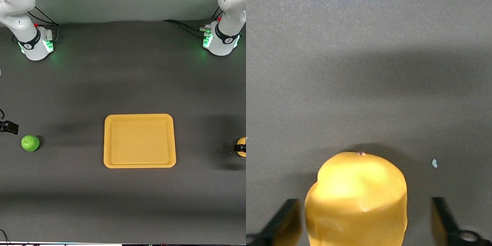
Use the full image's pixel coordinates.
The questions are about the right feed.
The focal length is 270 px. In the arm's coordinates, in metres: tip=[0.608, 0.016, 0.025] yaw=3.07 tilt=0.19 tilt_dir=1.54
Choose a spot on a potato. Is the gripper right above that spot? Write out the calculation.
Potato: pixel (357, 214)
Where the gripper would land: (366, 218)
Gap right in the picture: about -0.002 m
Gap up in the picture: about 0.023 m
Picture right, in the arm's axes = (cos(yaw), sin(yaw)) = (cos(3.07), sin(3.07)) = (-0.997, 0.072)
Picture up, in the arm's axes = (-sin(yaw), cos(yaw)) = (-0.072, -0.997)
Move = gap right * picture right + gap up * picture up = -0.002 * (-0.997, 0.072) + 0.023 * (-0.072, -0.997) = (0.000, -0.023) m
Goal = tip + move = (0.608, 0.016) + (0.000, -0.023) = (0.608, -0.007) m
Distance to move = sqrt(0.000^2 + (-0.023)^2) = 0.023 m
Lined up (within 0.02 m)? 0.023 >= 0.02, so no
